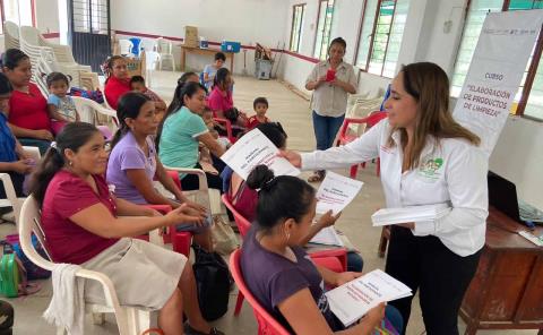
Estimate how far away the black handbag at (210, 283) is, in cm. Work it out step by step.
Opposite edges: (198, 245), (209, 321)
True size ≈ 38.1 cm
Size in the image = √((209 − 198)² + (321 − 245)²) = 77 px
Focal length ≈ 390 px
Depth = focal length × true size / size in the image = 390 × 38.1 / 77 = 193.0 cm
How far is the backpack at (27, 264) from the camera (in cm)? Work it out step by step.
Opposite edges: (15, 233), (40, 279)
True size ≈ 28.7 cm
Size in the image = √((40 − 15)² + (279 − 233)²) = 52 px
Depth = focal length × true size / size in the image = 390 × 28.7 / 52 = 215.2 cm
